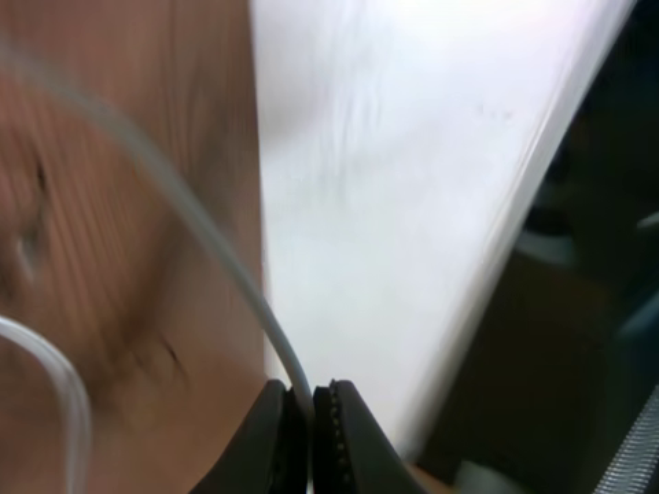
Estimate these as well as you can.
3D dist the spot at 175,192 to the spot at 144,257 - 3 inches
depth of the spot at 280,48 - 22 inches
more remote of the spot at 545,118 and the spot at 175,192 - the spot at 175,192
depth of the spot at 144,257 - 21 inches
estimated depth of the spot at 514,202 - 21 inches
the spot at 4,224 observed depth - 14 inches
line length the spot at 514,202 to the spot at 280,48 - 13 inches
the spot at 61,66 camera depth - 14 inches
